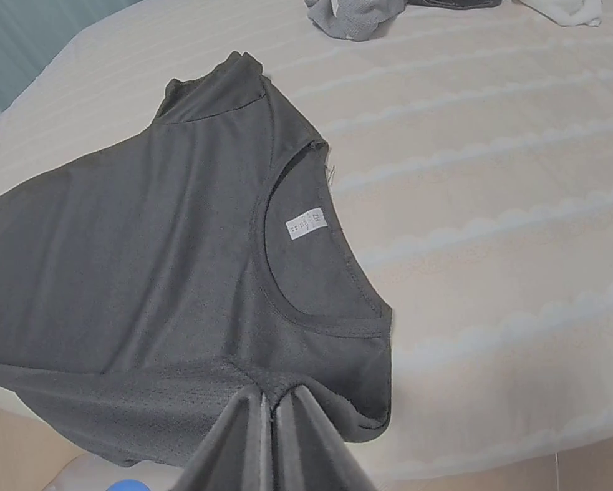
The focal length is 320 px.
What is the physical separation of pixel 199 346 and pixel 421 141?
0.859 ft

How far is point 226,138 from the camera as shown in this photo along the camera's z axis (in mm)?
345

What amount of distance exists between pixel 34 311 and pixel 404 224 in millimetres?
382

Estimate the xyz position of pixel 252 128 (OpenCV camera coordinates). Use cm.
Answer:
(-5.9, -13.1, 34.6)

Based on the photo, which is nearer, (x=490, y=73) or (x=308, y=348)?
(x=308, y=348)

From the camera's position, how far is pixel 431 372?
19.4cm

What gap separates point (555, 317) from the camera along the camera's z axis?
187 millimetres

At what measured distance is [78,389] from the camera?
0.172 meters

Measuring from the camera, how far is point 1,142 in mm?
598

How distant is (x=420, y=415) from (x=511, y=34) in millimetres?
469

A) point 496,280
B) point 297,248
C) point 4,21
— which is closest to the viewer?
point 496,280

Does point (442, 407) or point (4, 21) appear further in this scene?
point (4, 21)

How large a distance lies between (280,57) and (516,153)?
344 mm

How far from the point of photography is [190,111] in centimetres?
38.9

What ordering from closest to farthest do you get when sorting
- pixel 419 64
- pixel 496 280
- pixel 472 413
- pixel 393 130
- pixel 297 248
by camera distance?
pixel 472 413 < pixel 496 280 < pixel 297 248 < pixel 393 130 < pixel 419 64

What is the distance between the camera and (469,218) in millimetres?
241

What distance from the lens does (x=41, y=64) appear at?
1.467 m

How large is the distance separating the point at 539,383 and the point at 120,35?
3.922ft

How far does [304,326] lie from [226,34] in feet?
1.879

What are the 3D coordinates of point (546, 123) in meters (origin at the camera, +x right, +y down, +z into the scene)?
(0.239, -0.112, 0.269)

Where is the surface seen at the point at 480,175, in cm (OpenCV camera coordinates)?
(14.9, -5.7, 25.8)

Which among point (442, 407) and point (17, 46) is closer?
point (442, 407)

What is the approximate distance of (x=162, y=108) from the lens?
1.337 feet
